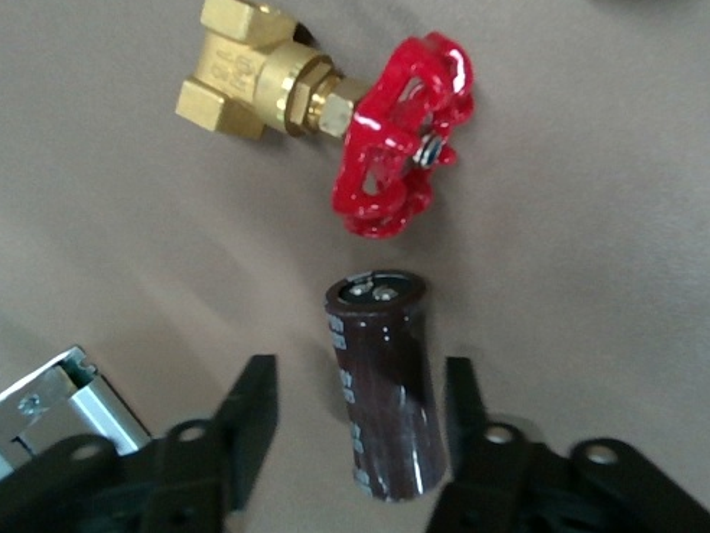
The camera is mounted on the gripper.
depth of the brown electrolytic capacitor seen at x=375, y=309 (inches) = 5.8
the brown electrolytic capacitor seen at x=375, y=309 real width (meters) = 0.025
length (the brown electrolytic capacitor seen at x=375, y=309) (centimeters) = 6.6
